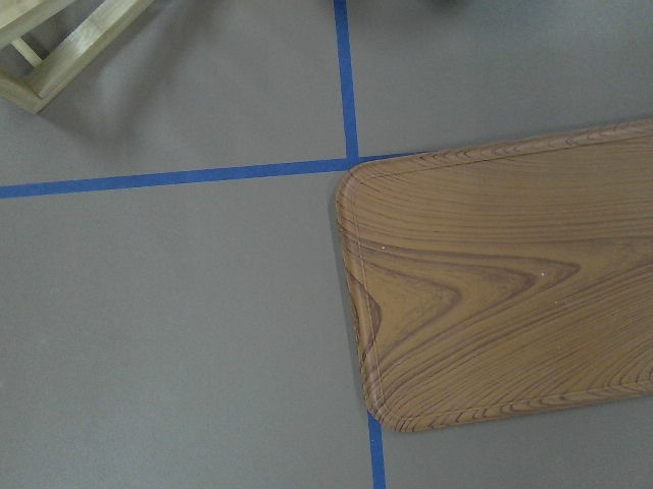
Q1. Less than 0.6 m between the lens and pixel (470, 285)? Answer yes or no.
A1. Yes.

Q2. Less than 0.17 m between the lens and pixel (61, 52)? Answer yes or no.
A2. No.

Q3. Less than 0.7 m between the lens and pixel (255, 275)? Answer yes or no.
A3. Yes.

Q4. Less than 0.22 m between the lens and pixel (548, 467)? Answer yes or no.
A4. No.

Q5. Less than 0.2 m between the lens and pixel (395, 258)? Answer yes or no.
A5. No.

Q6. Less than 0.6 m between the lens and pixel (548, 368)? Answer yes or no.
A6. Yes.

